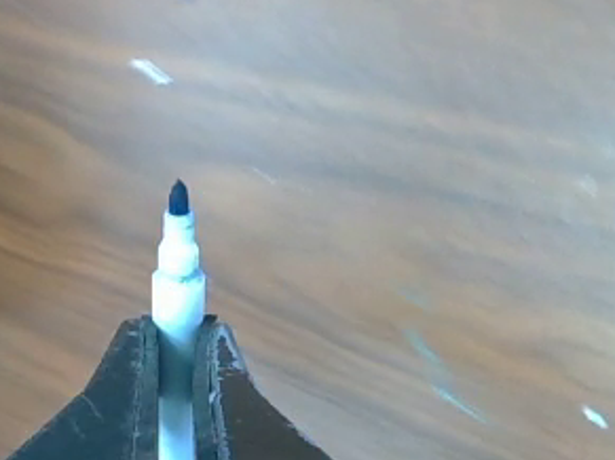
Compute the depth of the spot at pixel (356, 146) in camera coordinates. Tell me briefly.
32.7 centimeters from the camera.
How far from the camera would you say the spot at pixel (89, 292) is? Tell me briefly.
Its depth is about 35.2 centimeters.
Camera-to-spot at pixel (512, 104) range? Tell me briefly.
31.3 centimeters or so.
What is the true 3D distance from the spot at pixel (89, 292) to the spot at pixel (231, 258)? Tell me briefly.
They're about 6.7 centimeters apart.
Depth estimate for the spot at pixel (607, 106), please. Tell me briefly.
30.5 centimeters or so.
